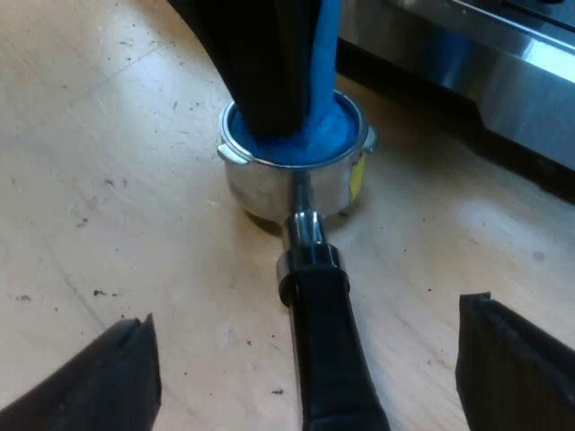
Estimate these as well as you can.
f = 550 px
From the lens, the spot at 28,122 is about 26.7 cm away.
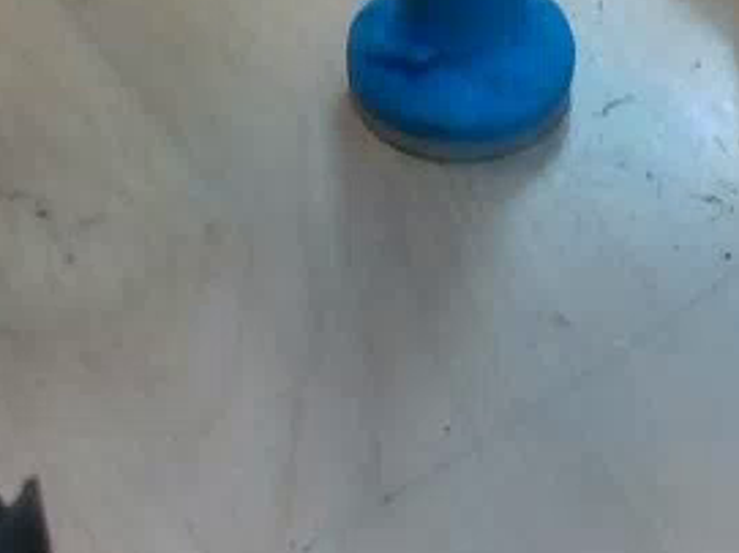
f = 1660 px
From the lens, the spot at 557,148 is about 35.9 cm away.
